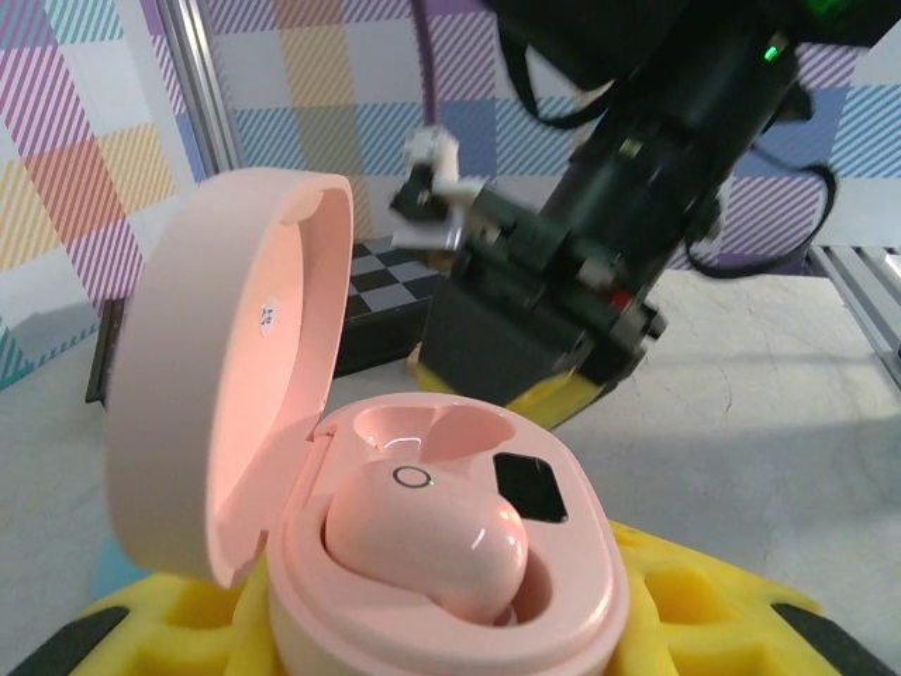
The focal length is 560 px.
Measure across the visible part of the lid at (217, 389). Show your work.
Real span ~ 4.1 cm
Endpoints: (175, 572), (269, 169)
Apparent span = sqrt((269 - 175)**2 + (572 - 169)**2) = 414 px
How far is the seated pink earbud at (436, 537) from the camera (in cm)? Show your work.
Real span ~ 2.1 cm
Endpoints: (335, 494), (523, 574)
Apparent span = sqrt((523 - 335)**2 + (574 - 494)**2) = 204 px
Depth = focal length * real span / apparent span = 560 * 2.1 / 204 = 5.8 cm
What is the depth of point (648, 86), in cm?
20.8
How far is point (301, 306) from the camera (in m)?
0.09
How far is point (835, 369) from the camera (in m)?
0.41
